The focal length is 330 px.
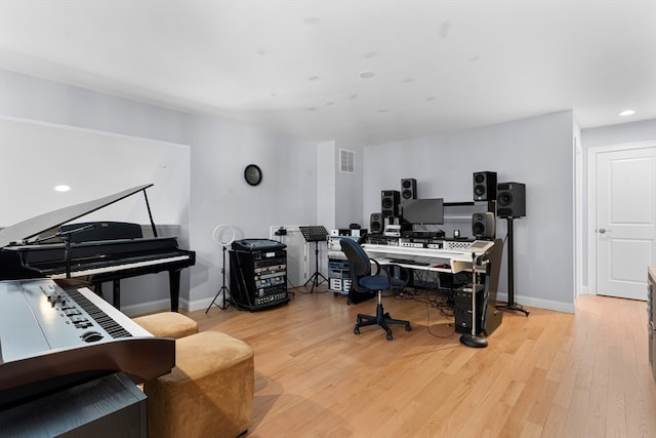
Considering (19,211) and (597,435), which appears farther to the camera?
(19,211)

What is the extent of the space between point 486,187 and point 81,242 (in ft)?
14.2

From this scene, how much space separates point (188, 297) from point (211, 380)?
106 inches

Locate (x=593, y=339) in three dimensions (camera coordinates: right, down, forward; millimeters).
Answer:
(2477, 1117, 3068)

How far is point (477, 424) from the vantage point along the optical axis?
185 cm

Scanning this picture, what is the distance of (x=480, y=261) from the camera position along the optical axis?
3094 millimetres

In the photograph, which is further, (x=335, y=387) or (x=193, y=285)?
(x=193, y=285)

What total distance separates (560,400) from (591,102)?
10.3ft

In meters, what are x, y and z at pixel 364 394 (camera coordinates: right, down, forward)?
(0.24, 1.15, 2.16)

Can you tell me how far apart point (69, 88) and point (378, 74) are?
113 inches

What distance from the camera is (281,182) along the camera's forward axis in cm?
496

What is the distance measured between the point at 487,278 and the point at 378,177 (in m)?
2.87

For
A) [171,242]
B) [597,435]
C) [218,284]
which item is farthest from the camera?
[218,284]

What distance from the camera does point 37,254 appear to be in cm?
256

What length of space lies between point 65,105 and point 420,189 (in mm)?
4451

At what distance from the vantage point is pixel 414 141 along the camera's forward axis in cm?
522

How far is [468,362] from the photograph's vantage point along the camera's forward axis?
2605mm

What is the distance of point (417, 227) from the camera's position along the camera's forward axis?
16.5 ft

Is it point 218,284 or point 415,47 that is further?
point 218,284

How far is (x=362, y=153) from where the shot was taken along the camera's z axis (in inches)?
230

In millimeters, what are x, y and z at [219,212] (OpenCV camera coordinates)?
(-1392, -79, 4242)

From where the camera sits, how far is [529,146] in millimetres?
4164

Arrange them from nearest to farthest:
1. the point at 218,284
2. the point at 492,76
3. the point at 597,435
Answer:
the point at 597,435, the point at 492,76, the point at 218,284
